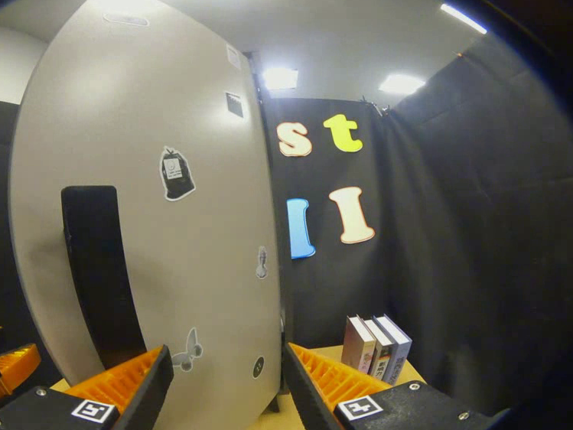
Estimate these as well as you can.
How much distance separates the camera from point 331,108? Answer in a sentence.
From where the picture was taken, point 331,108 is about 1310 millimeters away.

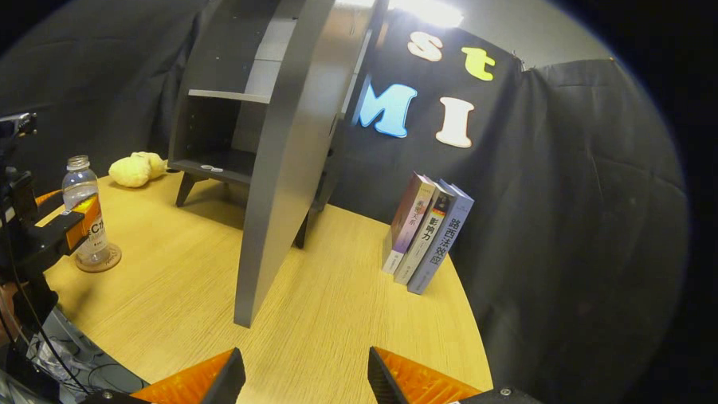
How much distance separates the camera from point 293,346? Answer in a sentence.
From where the picture was taken, point 293,346 is about 284 millimeters away.

